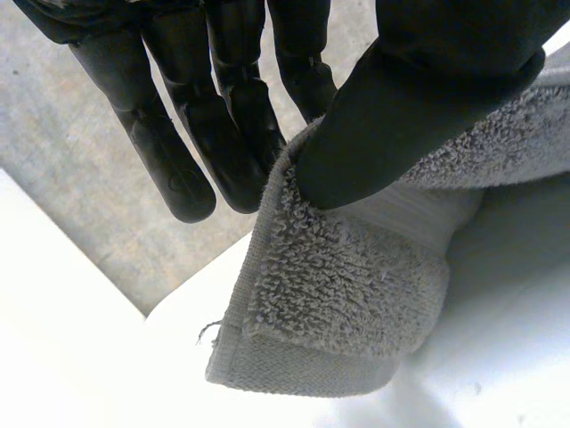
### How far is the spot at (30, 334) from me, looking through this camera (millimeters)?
approx. 415 mm

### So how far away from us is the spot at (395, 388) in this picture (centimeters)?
approx. 21.6 cm

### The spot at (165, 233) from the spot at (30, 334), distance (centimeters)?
approx. 30.3 cm

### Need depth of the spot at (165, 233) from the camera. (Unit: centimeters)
approx. 68.9 cm

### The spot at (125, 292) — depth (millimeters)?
approx. 688 mm

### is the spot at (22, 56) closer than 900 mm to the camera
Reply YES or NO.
YES

